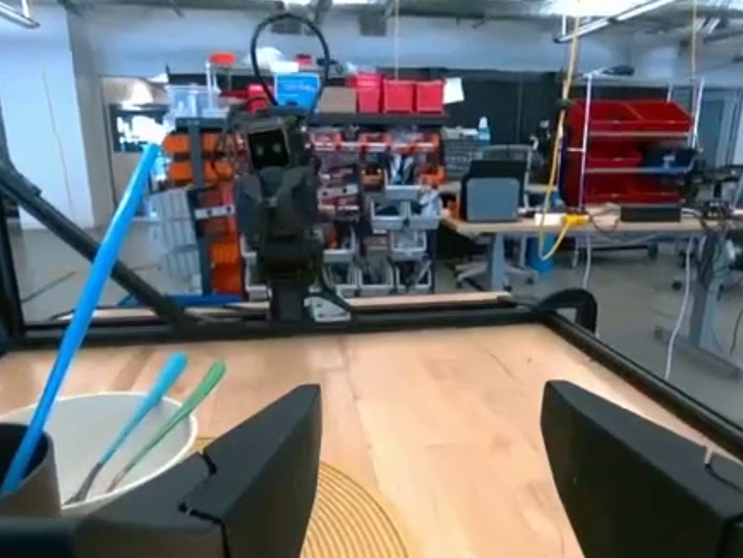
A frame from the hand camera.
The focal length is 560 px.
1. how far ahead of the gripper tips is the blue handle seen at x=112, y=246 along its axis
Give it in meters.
0.144 m.
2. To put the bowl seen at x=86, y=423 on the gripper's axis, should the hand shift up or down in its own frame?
Down.
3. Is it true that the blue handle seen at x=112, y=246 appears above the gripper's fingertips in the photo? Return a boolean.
True.
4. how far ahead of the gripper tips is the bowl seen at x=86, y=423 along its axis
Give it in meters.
0.248 m.
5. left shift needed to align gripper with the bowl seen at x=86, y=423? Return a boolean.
True
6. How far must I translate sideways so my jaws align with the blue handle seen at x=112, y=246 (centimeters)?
Left 12.9 cm.
